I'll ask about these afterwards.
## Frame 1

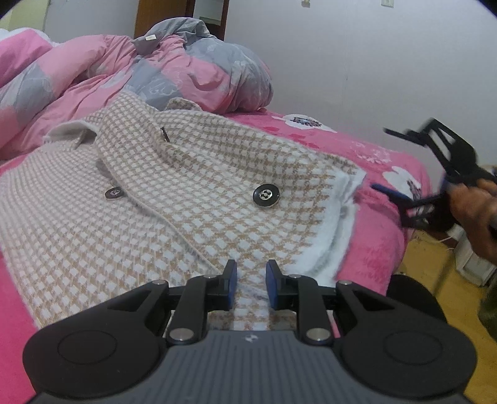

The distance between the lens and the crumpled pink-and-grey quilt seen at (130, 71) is 23 inches.
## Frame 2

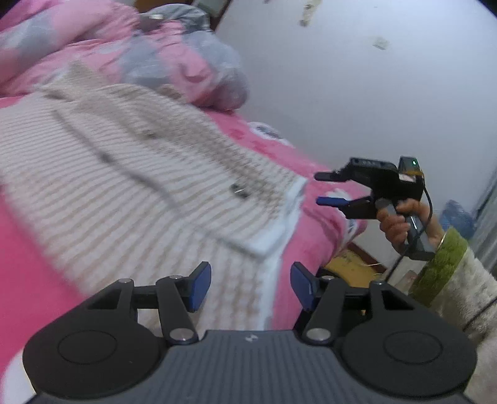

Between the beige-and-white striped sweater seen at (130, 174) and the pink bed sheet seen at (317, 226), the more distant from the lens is the pink bed sheet.
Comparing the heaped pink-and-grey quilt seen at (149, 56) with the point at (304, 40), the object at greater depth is the point at (304, 40).
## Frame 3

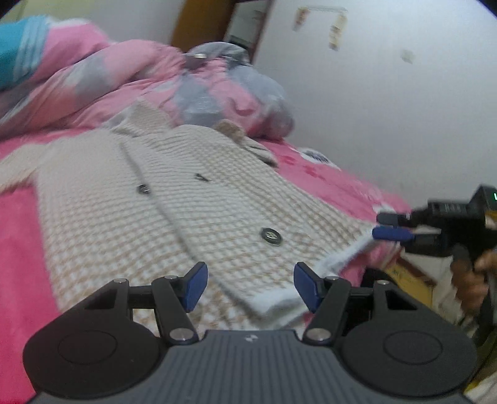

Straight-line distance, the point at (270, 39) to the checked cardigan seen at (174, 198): 85 inches.
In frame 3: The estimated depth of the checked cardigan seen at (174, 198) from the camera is 12 inches.
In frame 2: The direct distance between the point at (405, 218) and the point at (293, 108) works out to 55 inches.
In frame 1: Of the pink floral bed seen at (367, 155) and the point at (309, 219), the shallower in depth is the point at (309, 219).
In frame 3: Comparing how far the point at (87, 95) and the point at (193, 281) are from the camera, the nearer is the point at (193, 281).
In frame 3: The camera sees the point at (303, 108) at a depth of 65 inches.
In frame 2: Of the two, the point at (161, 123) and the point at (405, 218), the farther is the point at (161, 123).
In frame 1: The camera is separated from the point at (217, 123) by 12 inches.
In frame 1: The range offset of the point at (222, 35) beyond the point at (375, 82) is 26 inches.
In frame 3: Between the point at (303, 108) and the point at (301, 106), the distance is 1 inch.
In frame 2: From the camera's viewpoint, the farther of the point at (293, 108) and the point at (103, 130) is the point at (293, 108).
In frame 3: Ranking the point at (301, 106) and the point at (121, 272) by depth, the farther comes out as the point at (301, 106).
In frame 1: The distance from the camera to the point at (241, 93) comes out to 28 inches.
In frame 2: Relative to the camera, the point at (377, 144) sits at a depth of 50 inches.
